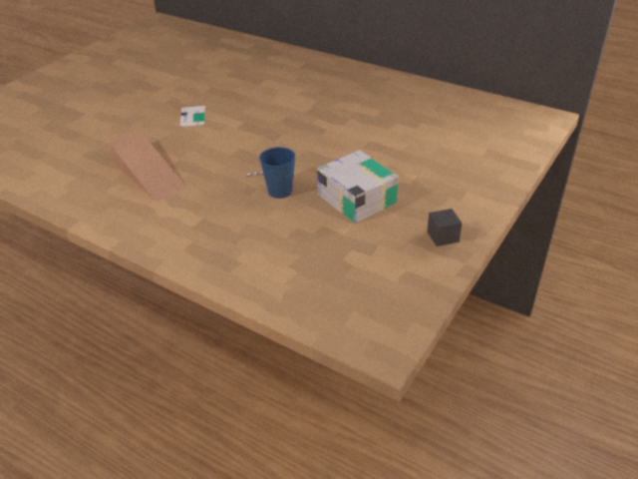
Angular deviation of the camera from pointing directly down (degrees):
50
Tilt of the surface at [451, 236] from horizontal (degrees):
90
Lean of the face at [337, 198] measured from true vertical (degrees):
0
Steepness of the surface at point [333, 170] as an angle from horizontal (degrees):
0
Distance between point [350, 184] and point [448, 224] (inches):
7
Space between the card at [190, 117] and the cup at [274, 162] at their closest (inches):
12
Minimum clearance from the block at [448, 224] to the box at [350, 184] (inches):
4
